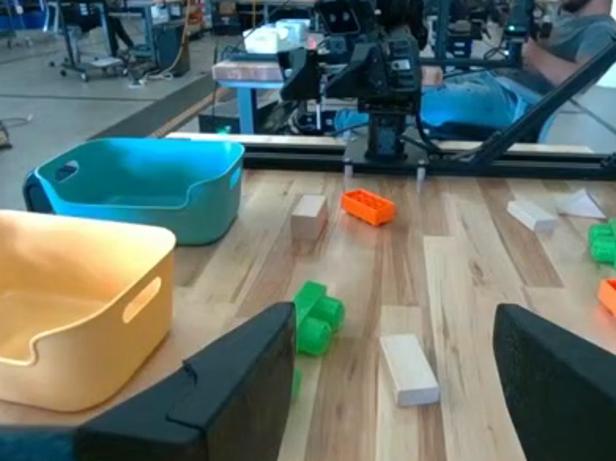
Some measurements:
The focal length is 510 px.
> How far does the camera sit from the point at (222, 370), in cm? Round it. Leave out the unit.
7
> Looking at this photo, would you say the point at (599, 276) is nearer to the camera than the point at (186, 7)?
Yes.
> Between the point at (523, 312) and the point at (197, 188), how much farther out is the latter, in cm? Round it. Leave out the unit.
43
